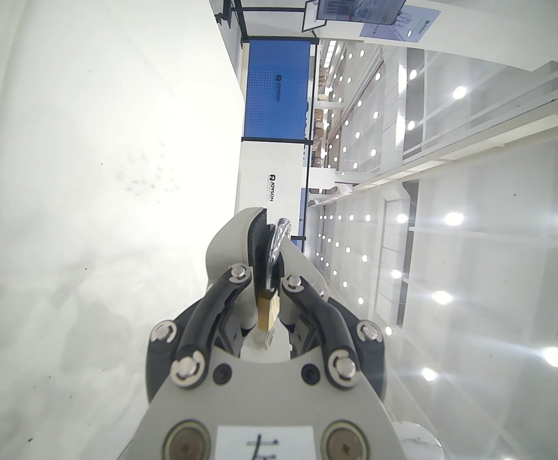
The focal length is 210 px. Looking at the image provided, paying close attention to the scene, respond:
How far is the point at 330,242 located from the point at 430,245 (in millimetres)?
4602

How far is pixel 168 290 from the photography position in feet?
1.06

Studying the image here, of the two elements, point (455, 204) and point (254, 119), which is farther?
point (455, 204)

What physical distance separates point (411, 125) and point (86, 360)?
29.415ft

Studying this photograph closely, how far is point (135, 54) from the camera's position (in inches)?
7.25

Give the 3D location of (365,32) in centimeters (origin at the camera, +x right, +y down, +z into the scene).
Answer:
(127.3, -267.4, 263.0)

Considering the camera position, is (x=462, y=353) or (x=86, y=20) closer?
(x=86, y=20)

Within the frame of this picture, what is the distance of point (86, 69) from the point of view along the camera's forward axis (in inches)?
5.48

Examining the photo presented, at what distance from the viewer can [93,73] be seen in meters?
0.15

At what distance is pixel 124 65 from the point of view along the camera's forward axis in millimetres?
173

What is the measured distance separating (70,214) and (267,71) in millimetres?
3670

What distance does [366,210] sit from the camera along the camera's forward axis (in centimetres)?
942.8

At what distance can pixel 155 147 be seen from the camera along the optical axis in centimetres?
23.8

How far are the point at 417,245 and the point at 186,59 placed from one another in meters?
9.07

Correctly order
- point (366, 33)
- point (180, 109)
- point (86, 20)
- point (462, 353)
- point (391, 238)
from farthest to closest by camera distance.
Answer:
1. point (391, 238)
2. point (462, 353)
3. point (366, 33)
4. point (180, 109)
5. point (86, 20)

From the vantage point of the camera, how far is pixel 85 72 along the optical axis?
0.14 m

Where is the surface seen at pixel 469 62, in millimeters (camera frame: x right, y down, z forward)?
(5224, -4421, 4880)
